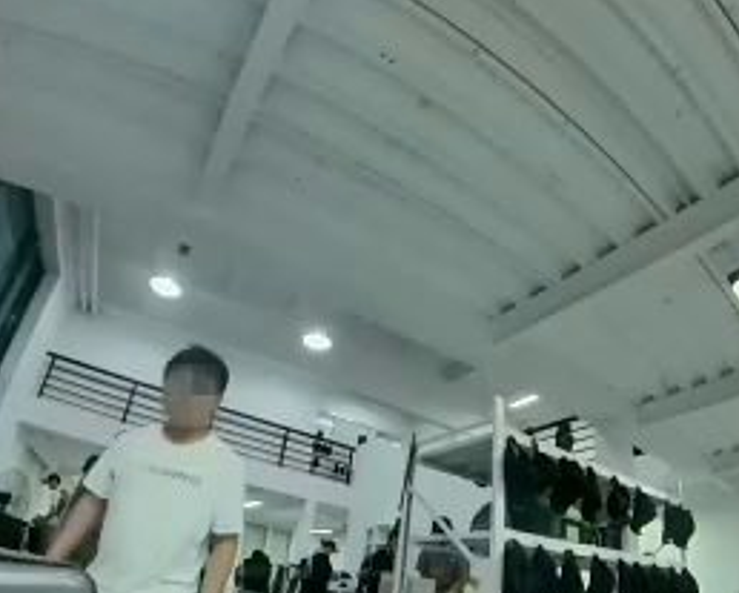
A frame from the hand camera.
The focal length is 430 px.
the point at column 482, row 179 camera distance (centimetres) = 204
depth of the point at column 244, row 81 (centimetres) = 152
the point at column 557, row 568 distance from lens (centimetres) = 143
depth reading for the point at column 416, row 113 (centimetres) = 181
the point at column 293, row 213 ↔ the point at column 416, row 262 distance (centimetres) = 75
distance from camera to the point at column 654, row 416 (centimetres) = 345
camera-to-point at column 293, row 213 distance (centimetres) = 229
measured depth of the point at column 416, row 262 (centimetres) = 252
